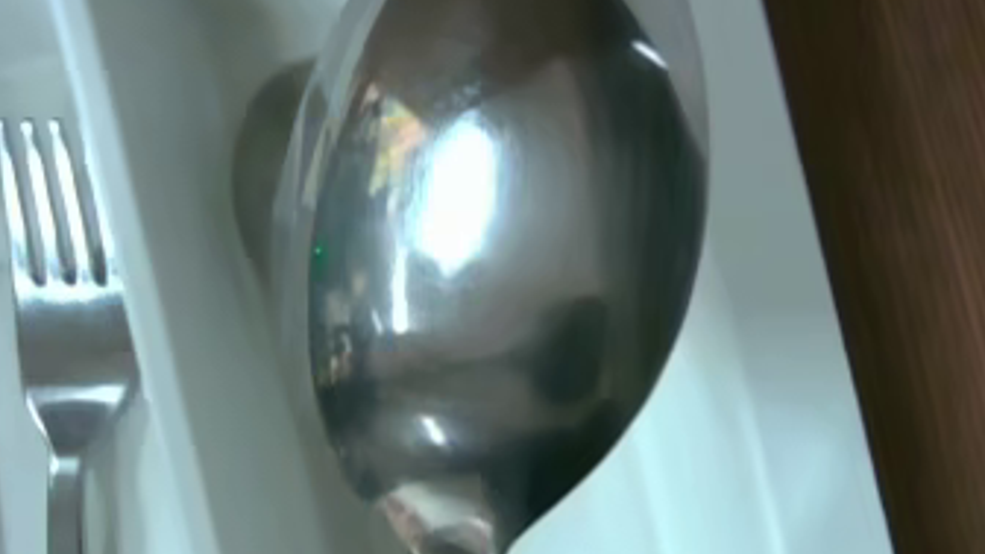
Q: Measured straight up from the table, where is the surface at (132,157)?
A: Its height is 4.1 centimetres.
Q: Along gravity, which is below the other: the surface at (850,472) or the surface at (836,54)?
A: The surface at (836,54) is lower.
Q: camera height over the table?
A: The camera is at 21.5 centimetres.
